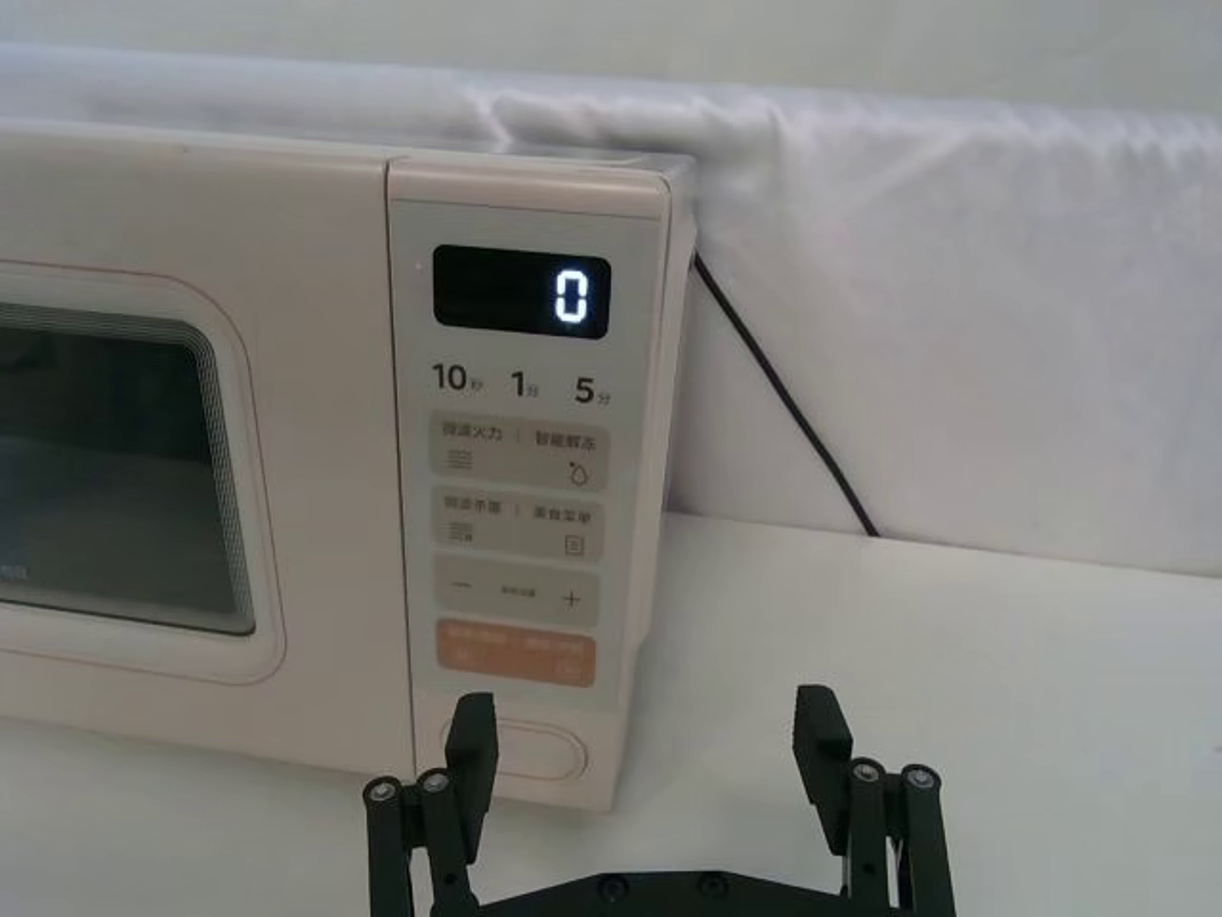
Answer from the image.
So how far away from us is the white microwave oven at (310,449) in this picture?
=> Approx. 25.7 cm
